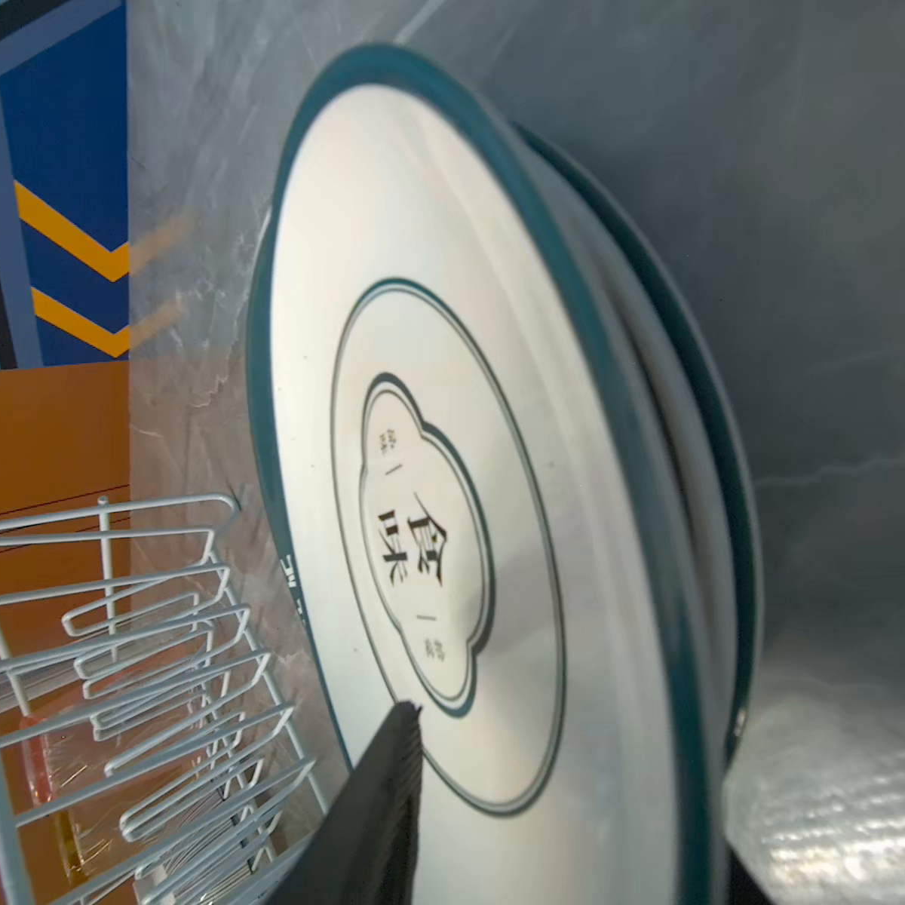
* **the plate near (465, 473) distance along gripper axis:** 31 millimetres
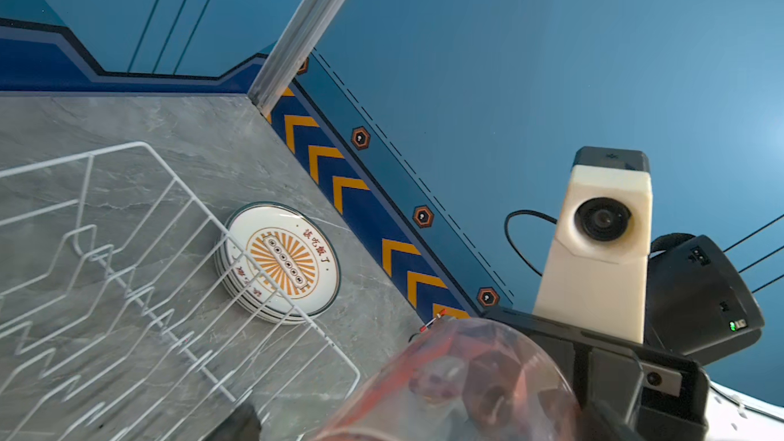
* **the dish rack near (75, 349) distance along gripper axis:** 206 millimetres
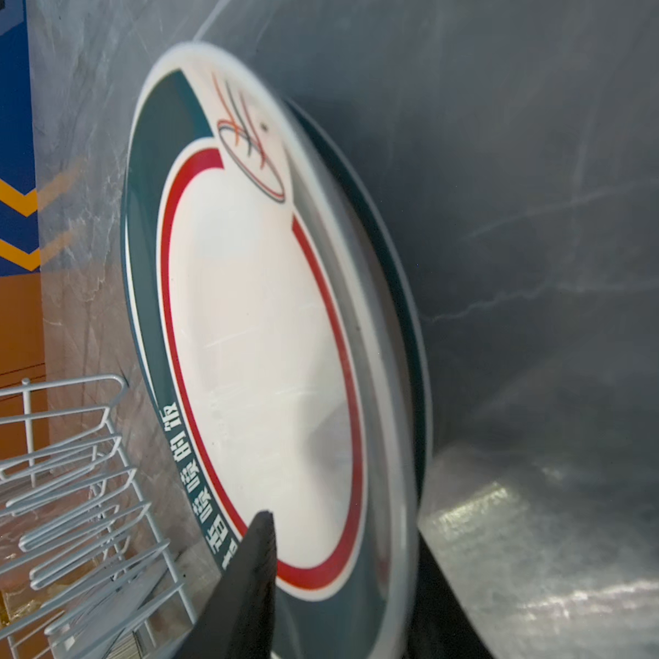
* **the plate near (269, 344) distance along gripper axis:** 50 millimetres
